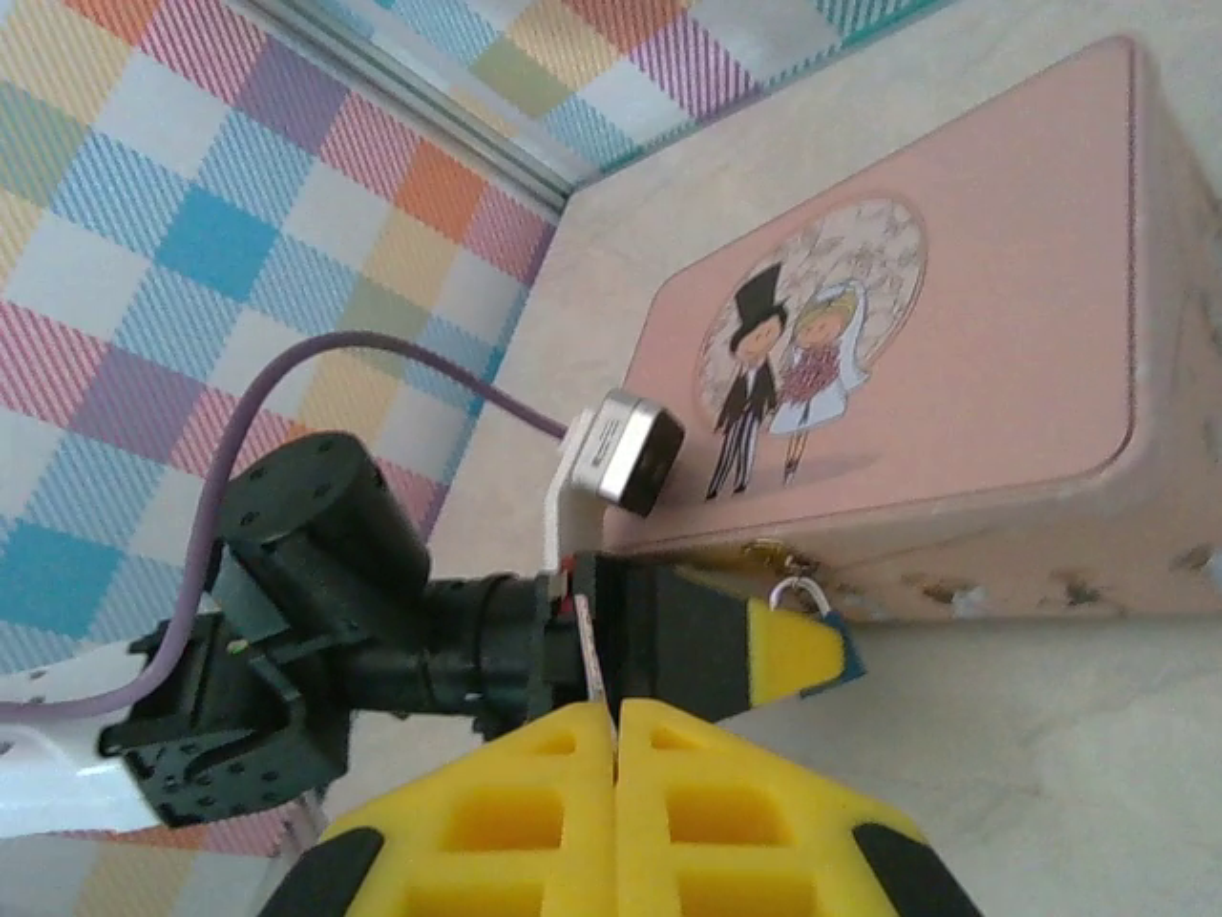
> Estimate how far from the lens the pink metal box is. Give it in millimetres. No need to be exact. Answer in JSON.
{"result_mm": 218}
